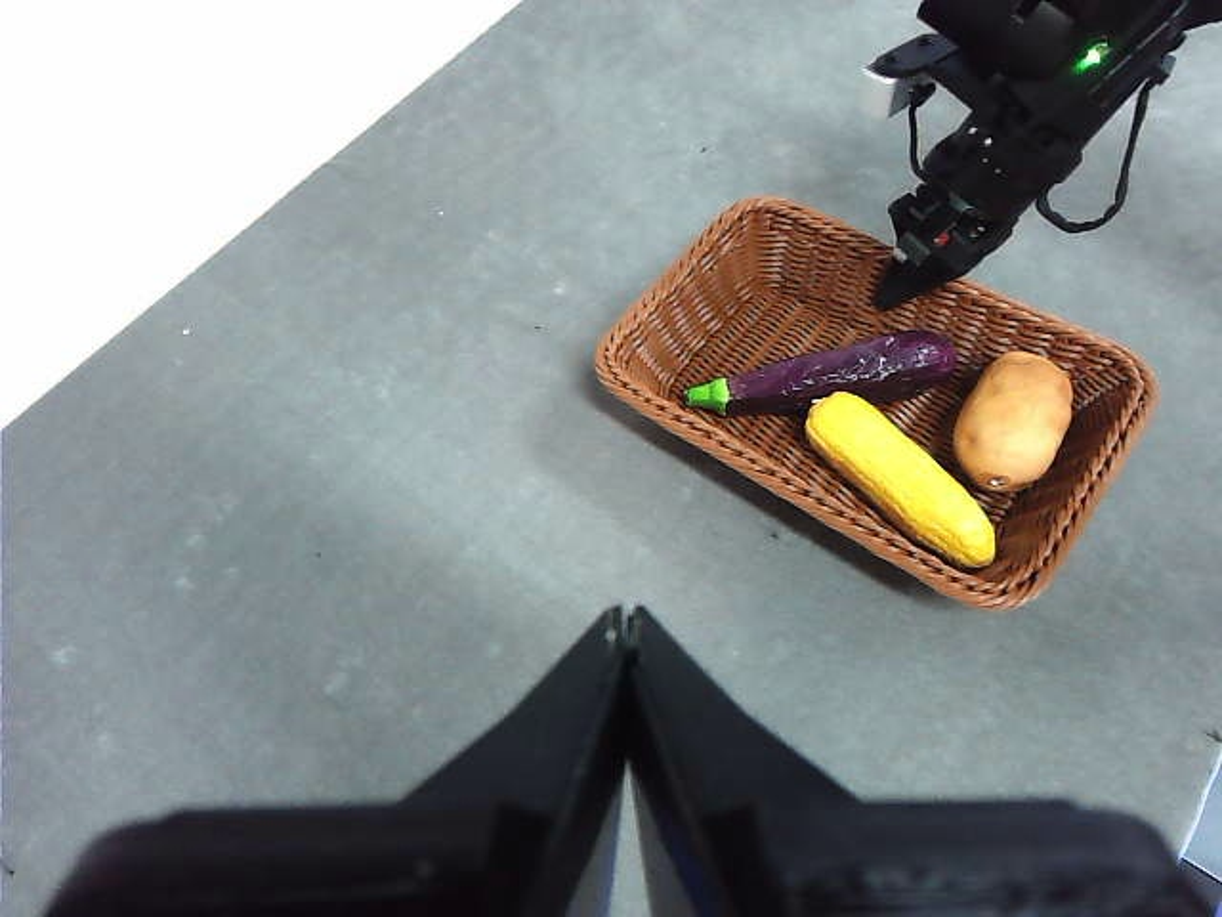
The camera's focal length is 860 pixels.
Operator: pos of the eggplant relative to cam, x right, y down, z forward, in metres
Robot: (0.163, -0.057, 0.537)
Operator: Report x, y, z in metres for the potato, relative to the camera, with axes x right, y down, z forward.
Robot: (0.222, -0.025, 0.495)
